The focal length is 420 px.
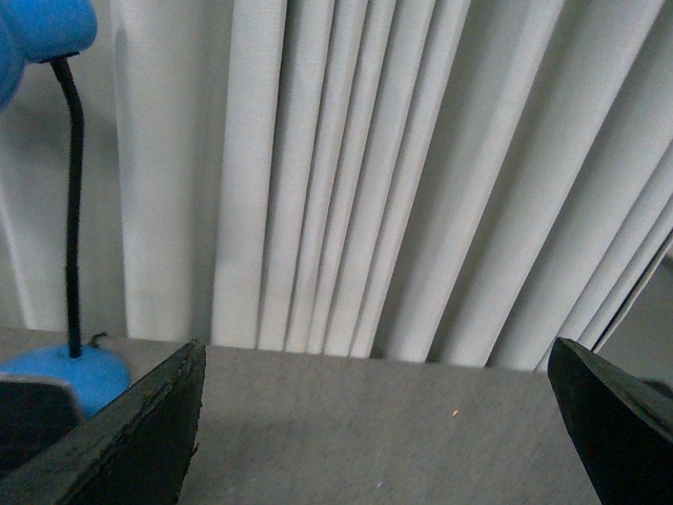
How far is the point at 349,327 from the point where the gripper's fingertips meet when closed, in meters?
0.44

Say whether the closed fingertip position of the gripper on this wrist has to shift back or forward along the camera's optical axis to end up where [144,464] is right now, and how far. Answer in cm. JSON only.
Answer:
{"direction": "back", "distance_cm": 2.8}

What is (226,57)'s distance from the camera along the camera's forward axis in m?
0.40

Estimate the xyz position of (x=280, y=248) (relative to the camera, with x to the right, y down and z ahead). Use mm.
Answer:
(-63, -10, 463)

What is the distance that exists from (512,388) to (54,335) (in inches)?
23.09

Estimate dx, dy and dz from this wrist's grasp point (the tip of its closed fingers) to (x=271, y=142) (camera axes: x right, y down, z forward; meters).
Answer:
(-0.070, -0.133, 0.299)

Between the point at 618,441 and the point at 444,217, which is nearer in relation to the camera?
the point at 618,441

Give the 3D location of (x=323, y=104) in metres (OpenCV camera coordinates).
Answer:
(-0.013, -0.142, 0.388)

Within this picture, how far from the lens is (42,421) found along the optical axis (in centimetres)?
21.2

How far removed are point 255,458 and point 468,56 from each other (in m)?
0.45

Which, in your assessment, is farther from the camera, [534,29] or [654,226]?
[654,226]

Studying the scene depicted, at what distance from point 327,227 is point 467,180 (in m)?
0.16

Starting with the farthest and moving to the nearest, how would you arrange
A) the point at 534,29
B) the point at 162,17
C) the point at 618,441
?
1. the point at 534,29
2. the point at 162,17
3. the point at 618,441

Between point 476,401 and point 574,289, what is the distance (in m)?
0.19

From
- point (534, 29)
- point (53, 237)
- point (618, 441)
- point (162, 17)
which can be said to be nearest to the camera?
point (618, 441)

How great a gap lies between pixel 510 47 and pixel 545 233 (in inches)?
8.00

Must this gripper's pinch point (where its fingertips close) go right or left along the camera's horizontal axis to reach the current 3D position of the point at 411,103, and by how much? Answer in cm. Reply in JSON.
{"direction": "right", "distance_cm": 6.3}

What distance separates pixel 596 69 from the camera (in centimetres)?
40.5

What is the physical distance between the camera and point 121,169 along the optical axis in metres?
0.42

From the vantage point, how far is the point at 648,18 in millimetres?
375

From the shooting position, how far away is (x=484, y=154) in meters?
0.43

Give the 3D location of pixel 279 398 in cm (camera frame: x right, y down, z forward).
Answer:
(-6.6, 15.9, 47.5)

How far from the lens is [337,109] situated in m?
0.39

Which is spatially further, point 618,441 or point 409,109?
point 409,109

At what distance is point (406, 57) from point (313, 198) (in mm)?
158

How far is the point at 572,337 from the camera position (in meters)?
0.57

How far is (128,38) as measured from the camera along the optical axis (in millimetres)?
343
